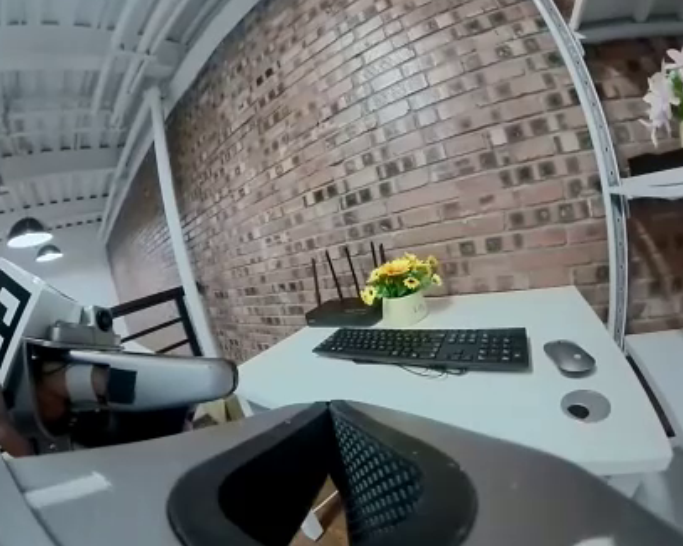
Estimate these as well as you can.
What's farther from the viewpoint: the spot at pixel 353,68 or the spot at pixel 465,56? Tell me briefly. The spot at pixel 353,68 is further.
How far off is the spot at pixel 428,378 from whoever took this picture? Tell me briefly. About 40.1 cm from the camera.
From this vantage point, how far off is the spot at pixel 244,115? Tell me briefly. That's 113.9 cm.
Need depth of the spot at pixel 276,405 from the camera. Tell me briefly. 43.0 cm.
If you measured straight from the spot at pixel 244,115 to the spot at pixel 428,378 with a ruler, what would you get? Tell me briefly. Estimated: 140.5 cm.
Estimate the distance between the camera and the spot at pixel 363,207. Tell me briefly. 90.4 cm or so.
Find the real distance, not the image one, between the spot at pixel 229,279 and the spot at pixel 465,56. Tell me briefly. It comes to 160.5 cm.
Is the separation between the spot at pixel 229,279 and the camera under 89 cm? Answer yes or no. No.
